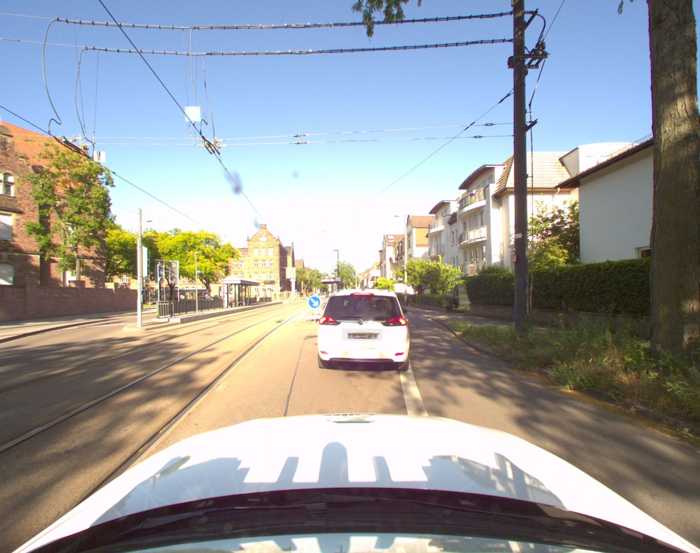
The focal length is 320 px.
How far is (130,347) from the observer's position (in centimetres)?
956

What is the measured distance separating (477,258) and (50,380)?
27929 millimetres

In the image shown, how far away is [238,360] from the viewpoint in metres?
7.50

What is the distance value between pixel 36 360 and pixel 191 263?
47.6 metres

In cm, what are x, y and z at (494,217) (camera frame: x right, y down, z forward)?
(1109, -441, 2513)

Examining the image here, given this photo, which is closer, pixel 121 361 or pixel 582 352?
pixel 582 352

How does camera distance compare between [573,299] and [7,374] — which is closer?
[7,374]

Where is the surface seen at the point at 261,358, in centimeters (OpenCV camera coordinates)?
(-207, 192, 747)

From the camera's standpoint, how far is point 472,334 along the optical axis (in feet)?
34.1

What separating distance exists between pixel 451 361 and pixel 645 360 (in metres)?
3.32

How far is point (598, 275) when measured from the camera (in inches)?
390

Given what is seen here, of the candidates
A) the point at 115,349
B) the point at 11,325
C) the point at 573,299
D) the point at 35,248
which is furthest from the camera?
the point at 35,248

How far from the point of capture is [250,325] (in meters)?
16.1

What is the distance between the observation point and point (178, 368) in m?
6.73

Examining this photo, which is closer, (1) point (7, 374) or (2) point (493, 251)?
(1) point (7, 374)

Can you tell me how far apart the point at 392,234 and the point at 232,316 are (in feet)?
167

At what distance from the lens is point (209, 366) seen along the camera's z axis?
686 cm

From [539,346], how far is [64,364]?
412 inches

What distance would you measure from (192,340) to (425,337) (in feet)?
26.6

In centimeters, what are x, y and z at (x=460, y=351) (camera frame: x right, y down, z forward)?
(295, 200, 857)

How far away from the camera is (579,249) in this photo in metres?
18.0

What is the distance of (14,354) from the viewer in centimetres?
868

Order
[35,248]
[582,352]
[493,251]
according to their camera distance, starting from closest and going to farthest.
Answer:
[582,352], [493,251], [35,248]
